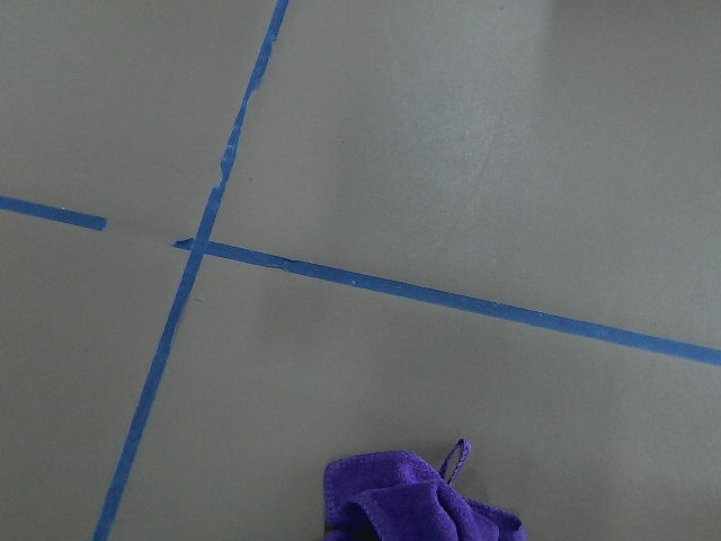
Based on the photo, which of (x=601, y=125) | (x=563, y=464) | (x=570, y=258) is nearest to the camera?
(x=563, y=464)

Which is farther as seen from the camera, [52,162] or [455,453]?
[52,162]

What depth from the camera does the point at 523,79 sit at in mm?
393

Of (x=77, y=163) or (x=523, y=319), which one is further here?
(x=77, y=163)

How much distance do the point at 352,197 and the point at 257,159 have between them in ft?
0.251

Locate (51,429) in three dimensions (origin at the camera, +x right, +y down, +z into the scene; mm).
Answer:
(-201, 104, 335)

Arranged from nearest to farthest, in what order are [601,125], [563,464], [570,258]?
1. [563,464]
2. [570,258]
3. [601,125]

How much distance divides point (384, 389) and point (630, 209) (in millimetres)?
211

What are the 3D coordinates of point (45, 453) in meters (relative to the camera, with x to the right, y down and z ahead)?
(-0.202, 0.118, 0.331)

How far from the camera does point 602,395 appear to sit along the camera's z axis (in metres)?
0.329

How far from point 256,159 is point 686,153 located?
0.310 meters

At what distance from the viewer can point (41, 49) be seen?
41.6 cm

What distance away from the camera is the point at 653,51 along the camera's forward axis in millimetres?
395

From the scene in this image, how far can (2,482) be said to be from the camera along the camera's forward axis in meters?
0.327

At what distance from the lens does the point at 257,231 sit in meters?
0.367

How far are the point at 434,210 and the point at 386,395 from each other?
0.431 ft

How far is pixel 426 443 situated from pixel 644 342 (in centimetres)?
15.6

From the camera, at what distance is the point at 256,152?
384mm

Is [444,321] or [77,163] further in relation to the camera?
[77,163]

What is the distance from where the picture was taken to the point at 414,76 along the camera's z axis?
397 mm

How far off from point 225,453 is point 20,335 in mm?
164

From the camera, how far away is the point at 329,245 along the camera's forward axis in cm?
36.3

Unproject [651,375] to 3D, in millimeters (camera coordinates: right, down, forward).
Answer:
(184, 68, 331)
